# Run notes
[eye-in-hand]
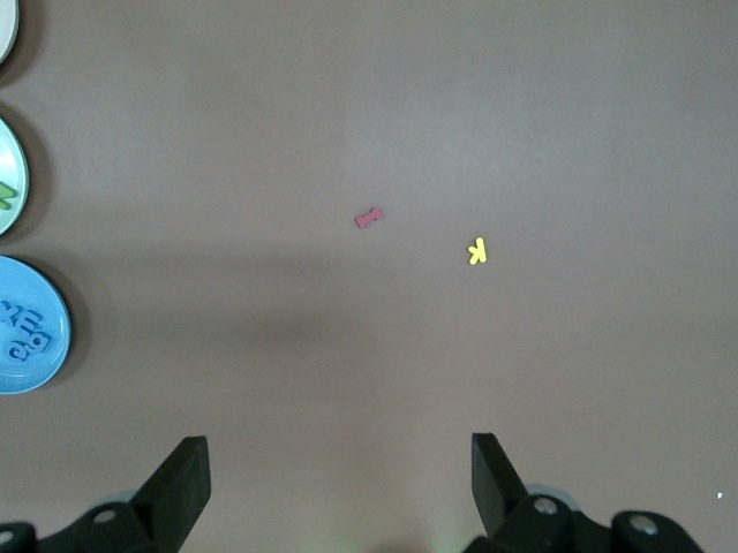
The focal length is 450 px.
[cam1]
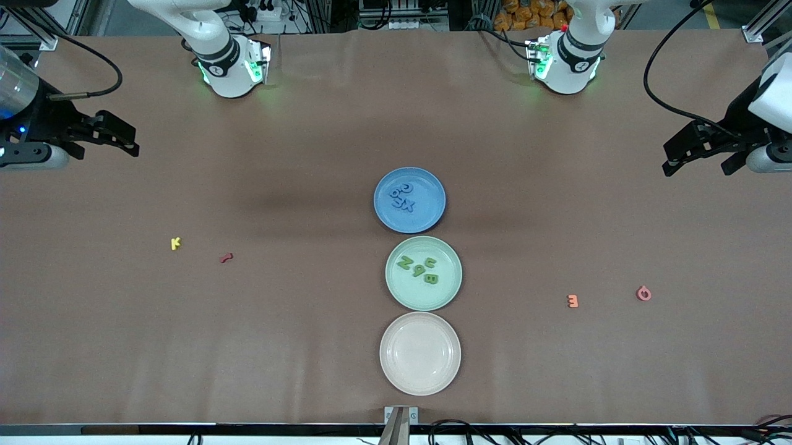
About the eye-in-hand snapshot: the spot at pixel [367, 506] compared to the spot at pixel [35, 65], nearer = the spot at pixel [35, 65]
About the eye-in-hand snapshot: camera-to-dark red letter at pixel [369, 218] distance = 59 cm
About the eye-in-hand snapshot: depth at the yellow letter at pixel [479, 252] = 60 cm
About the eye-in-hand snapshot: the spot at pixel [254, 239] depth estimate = 60 cm
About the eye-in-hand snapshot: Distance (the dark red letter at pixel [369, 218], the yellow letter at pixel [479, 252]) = 15 cm
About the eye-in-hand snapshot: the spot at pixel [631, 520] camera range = 10 cm
